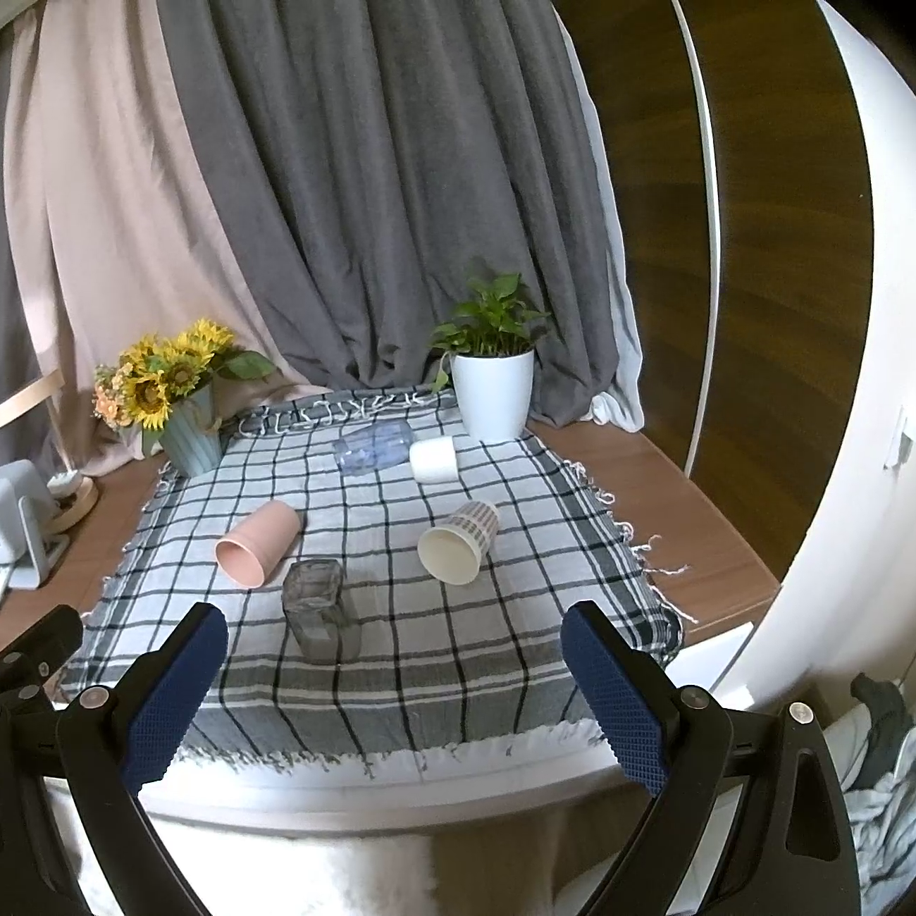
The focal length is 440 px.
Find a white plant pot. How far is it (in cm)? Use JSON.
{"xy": [494, 386], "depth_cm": 65.5}
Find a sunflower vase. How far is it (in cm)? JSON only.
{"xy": [193, 443], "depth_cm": 73.3}
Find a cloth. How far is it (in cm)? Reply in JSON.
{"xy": [451, 666], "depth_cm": 38.5}
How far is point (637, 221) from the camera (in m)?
0.526
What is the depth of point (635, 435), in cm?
69.0
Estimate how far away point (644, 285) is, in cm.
57.2
